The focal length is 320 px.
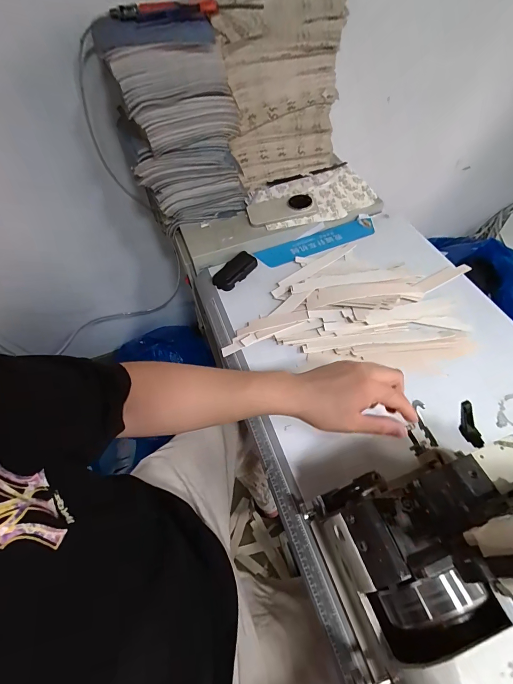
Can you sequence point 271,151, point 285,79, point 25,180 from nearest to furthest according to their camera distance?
1. point 285,79
2. point 271,151
3. point 25,180

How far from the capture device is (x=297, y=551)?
442mm

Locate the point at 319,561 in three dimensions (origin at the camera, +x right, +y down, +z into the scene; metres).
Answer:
(0.082, 0.287, 0.422)

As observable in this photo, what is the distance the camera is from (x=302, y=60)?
0.652 metres

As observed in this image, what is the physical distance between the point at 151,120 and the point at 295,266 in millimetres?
379

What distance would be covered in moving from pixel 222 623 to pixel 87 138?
0.926m

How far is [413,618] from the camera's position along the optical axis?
11.44 inches

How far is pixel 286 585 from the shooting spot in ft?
1.876

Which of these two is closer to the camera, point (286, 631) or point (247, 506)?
point (286, 631)

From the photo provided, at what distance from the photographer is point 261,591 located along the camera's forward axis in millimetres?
530

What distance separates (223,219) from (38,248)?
71.3cm

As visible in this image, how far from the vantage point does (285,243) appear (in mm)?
746

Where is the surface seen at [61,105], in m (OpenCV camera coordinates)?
(-0.389, -0.470, 0.641)

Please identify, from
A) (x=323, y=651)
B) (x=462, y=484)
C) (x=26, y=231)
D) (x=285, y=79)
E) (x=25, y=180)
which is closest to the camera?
(x=462, y=484)

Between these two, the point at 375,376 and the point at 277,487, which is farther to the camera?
the point at 277,487

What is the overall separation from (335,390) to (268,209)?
1.788 feet

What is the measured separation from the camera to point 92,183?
86.0 cm

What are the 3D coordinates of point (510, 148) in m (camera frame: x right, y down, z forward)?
(1.003, -0.767, 1.275)

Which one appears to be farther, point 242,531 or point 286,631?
point 242,531

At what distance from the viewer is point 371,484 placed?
1.160 feet

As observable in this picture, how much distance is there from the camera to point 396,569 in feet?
0.998

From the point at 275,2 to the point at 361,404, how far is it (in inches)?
26.33

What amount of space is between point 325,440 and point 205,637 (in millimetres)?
288
